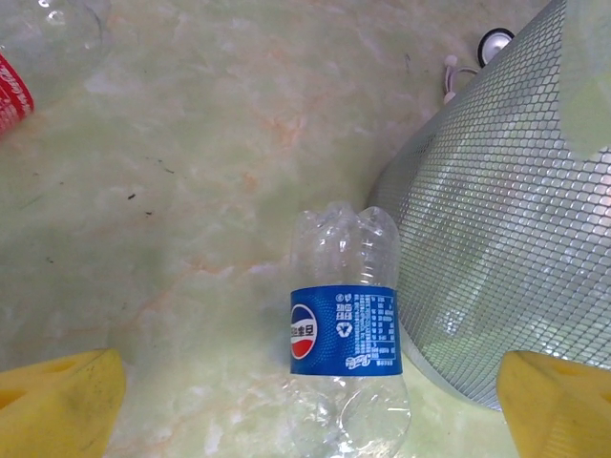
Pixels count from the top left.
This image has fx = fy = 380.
1. which way does the blue label at (x=345, y=326) need to move to get to the red-and-tan label at (x=15, y=97)? left or right?
Left
2. Direction in the image for moving the red-and-tan label at (x=15, y=97) to the blue label at (x=345, y=326)? Answer up or down.
Down
